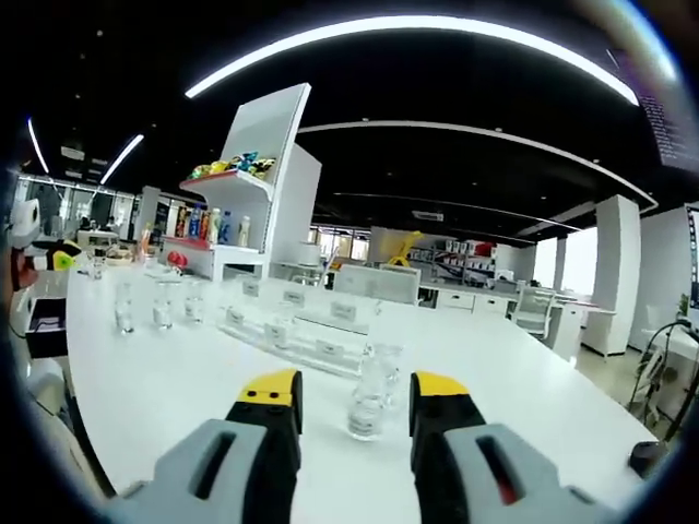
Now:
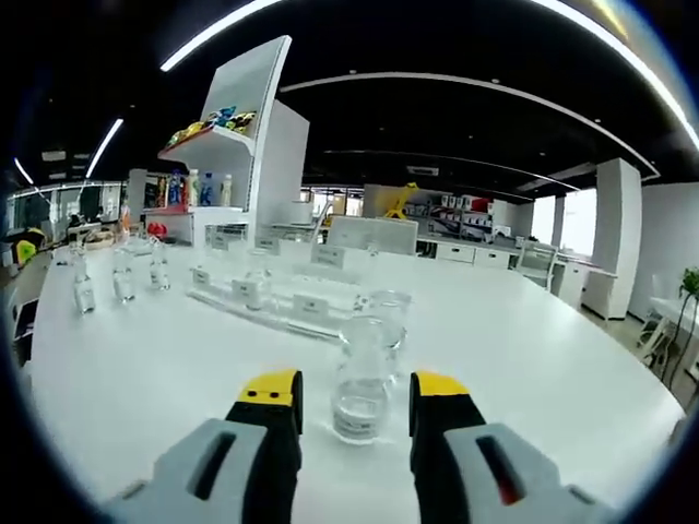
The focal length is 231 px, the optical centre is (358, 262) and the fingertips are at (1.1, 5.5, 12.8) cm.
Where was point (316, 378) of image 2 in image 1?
[335, 401]
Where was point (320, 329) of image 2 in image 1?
[337, 367]
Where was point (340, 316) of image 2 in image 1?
[352, 358]
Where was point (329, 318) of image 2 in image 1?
[344, 359]
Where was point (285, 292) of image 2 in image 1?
[307, 336]
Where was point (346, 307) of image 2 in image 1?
[357, 352]
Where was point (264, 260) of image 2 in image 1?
[291, 311]
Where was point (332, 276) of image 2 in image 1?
[346, 326]
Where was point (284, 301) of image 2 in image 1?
[307, 344]
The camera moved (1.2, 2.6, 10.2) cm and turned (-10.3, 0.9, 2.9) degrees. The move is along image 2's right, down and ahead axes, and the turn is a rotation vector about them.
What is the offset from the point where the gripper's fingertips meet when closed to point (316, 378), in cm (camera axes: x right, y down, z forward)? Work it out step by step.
Same point in image 1: (335, 401)
Lens distortion: too large to triangulate
Depth by eye ≈ 20.6 cm
Right of the camera ≈ -4.2 cm
Down from the camera ≈ 11.5 cm
From the fingertips = (right, down, depth) - fingertips = (-4.2, 11.5, 20.6) - (1.1, 5.5, 12.8) = (-5.3, 6.0, 7.8) cm
Would the fingertips close on that exact spot? no
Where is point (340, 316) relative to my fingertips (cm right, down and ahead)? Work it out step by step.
Same point in image 1: (352, 358)
Lens distortion: too large to triangulate
Depth by eye ≈ 28.5 cm
Right of the camera = (x - centre x) · depth / focal length = (340 - 358) · 28.5 / 231 = -2.2 cm
Down from the camera = (y - centre y) · depth / focal length = (316 - 262) · 28.5 / 231 = 6.7 cm
From the fingertips = (right, down, depth) - fingertips = (-2.2, 6.7, 28.5) - (1.1, 5.5, 12.8) = (-3.3, 1.2, 15.7) cm
Would the fingertips close on that exact spot? no
